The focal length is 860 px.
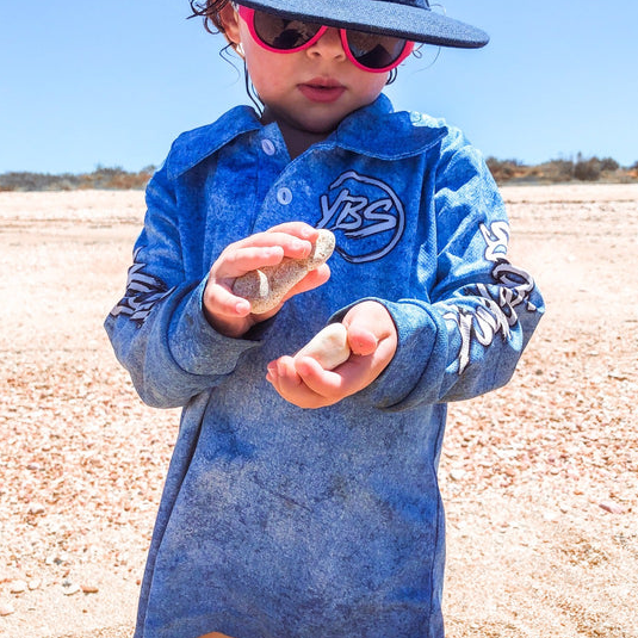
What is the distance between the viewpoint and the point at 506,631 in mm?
2898

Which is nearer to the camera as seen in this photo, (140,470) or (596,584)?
(596,584)

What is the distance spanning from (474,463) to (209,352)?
114 inches

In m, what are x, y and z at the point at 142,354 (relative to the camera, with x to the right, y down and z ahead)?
(-0.34, 0.07, 1.64)

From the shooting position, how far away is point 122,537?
352cm

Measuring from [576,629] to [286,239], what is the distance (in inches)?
84.2

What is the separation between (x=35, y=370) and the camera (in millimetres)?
5573

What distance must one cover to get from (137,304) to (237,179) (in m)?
0.32

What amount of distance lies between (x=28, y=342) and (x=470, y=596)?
13.9 feet

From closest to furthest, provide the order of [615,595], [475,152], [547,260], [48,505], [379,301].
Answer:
[379,301], [475,152], [615,595], [48,505], [547,260]

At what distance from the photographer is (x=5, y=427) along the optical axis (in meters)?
4.60

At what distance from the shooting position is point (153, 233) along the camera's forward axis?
1.81m

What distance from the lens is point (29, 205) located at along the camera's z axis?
1539 centimetres

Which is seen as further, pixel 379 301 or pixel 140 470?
pixel 140 470

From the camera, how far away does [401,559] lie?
1.68 m

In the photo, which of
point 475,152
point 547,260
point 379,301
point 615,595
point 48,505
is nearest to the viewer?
point 379,301

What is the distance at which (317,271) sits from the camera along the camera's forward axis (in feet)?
4.65

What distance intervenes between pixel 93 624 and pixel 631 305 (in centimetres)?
522

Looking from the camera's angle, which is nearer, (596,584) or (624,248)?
(596,584)

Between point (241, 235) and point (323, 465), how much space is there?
18.7 inches

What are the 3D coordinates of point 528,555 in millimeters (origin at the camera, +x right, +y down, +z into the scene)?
(819, 921, 3338)

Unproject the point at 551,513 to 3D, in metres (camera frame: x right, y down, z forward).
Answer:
(0.99, 0.83, 3.65)

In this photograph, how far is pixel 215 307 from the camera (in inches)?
55.2
